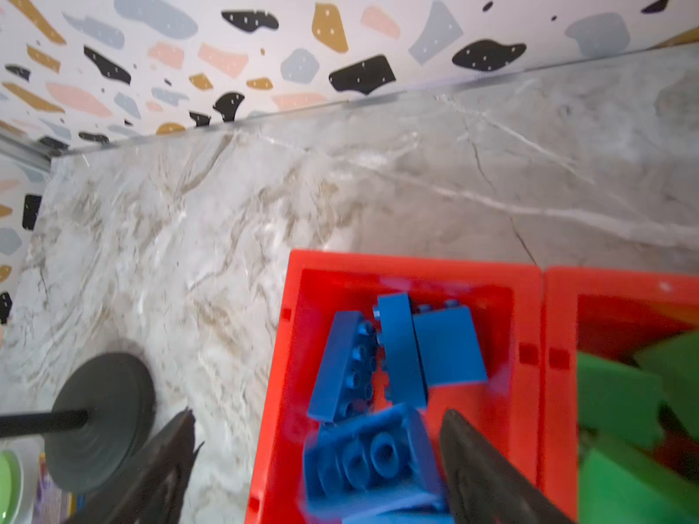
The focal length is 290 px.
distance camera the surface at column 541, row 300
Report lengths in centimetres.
12.9 centimetres
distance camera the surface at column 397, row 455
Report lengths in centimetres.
12.4 centimetres
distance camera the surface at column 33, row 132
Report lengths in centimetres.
38.3 centimetres
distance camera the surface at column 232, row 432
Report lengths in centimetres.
23.7 centimetres
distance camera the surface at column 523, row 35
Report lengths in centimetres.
22.6 centimetres
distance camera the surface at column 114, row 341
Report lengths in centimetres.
29.5 centimetres
